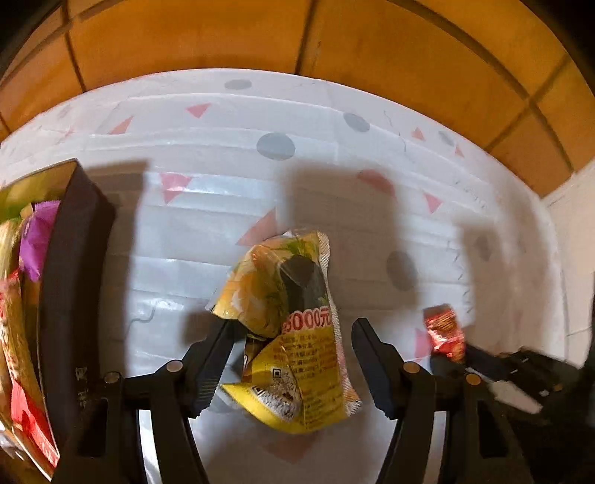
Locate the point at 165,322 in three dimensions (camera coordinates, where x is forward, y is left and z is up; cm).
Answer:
(11.2, 7.3, -3.6)

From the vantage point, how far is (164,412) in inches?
1.97

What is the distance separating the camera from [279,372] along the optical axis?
9.2 cm

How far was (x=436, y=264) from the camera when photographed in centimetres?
16.5

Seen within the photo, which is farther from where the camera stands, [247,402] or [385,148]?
[385,148]

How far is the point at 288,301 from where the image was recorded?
0.101 meters

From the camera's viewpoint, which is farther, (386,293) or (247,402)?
(386,293)

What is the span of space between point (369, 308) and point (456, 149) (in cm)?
28.4

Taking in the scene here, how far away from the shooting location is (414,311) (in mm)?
147

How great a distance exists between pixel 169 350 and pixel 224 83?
26.4 centimetres

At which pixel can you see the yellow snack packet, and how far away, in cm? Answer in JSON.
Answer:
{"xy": [293, 335], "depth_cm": 9.5}

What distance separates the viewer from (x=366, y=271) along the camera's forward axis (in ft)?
0.486

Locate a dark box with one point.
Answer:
[71, 282]

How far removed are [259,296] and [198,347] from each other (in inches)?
1.46

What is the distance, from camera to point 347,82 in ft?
0.813

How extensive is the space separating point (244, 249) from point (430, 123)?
322mm

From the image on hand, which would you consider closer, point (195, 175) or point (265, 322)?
point (265, 322)

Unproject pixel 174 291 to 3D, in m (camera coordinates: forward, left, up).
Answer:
(0.119, 0.069, -0.018)

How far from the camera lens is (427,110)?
0.263 metres
